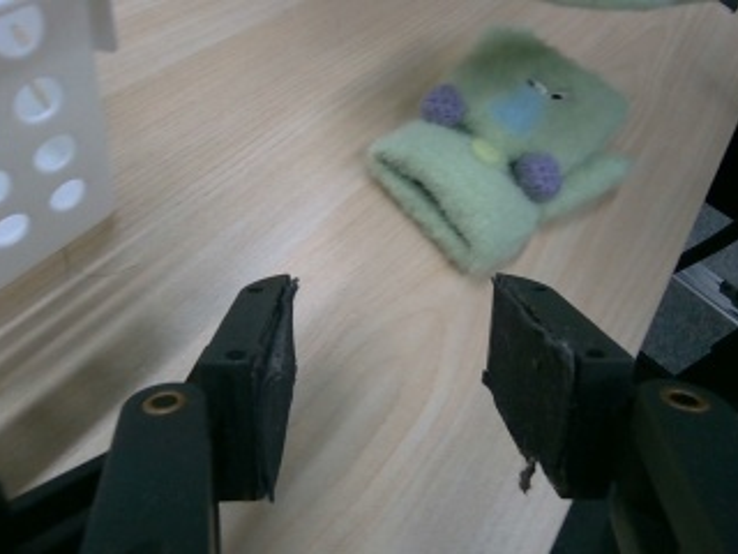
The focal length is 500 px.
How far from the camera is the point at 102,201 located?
131 millimetres

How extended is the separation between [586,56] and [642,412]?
25.0cm

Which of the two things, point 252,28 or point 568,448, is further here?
point 252,28

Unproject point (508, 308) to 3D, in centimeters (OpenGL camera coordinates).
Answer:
(2.5, -0.5, -8.9)

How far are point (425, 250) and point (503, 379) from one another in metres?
0.08

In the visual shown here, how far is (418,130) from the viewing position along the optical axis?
0.564 feet

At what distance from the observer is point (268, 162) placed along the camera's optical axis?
167 mm

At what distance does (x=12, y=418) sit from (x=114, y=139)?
0.09 m

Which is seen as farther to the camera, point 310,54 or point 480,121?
point 310,54

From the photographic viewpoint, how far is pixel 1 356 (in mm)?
116

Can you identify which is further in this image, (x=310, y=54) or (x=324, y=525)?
(x=310, y=54)

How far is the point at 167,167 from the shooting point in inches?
6.08

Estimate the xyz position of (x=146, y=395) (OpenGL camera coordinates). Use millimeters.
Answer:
(-30, -16, -67)

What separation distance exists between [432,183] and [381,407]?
72mm

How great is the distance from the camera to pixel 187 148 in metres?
0.16

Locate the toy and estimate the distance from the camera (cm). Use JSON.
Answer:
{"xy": [501, 148], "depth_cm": 17.4}

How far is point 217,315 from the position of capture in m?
0.14

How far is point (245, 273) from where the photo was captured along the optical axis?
5.74 inches
